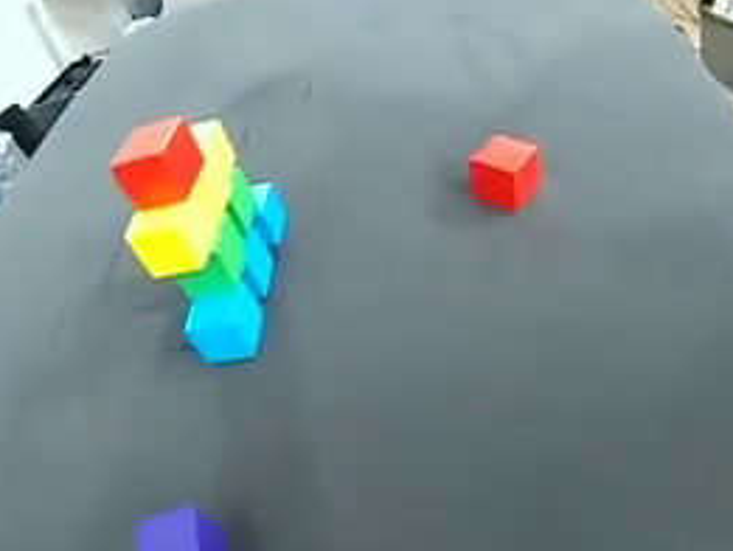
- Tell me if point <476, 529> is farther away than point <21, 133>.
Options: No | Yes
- No
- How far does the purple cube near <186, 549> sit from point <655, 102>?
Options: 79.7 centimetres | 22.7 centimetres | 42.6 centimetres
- 42.6 centimetres
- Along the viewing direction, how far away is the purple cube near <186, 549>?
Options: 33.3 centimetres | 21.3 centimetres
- 21.3 centimetres
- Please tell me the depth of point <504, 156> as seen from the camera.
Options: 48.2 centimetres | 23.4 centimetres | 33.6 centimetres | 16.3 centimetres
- 33.6 centimetres
